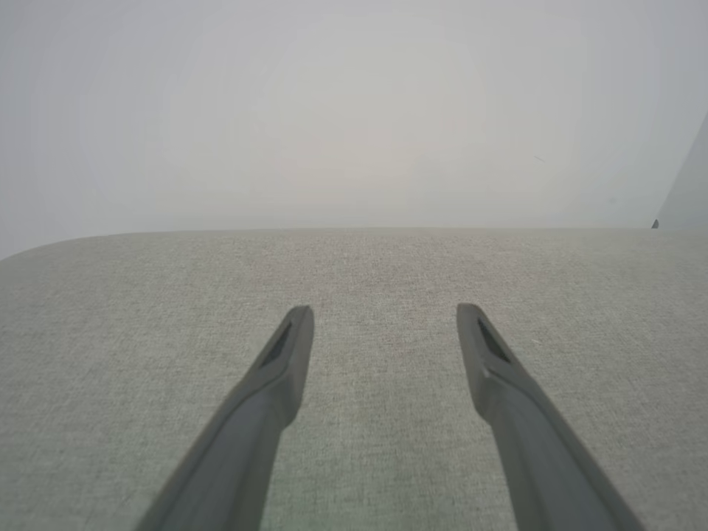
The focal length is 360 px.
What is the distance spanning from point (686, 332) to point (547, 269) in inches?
3.69

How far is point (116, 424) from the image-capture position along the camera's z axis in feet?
0.602

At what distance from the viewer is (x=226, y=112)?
1.573 ft

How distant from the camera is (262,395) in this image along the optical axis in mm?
76

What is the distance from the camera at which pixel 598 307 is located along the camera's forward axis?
22.7 centimetres

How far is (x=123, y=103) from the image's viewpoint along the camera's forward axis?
47.4 centimetres

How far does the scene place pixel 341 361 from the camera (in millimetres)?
203

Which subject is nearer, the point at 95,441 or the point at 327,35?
the point at 95,441

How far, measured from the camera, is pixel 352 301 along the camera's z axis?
246 mm

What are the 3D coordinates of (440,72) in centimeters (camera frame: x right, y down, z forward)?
(11.1, -24.7, 44.7)

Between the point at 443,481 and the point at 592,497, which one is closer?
the point at 592,497

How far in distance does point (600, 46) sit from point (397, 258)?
41.7 cm

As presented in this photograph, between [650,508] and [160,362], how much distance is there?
24.4 centimetres

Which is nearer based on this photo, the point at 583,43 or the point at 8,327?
the point at 8,327

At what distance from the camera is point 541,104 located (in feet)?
1.530

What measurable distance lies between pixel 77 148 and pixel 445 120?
499mm

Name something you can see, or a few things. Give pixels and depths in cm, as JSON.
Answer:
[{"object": "plain pale wall", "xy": [361, 110], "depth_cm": 47.5}]

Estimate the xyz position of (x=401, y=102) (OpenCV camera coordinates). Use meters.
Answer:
(0.063, -0.216, 0.468)
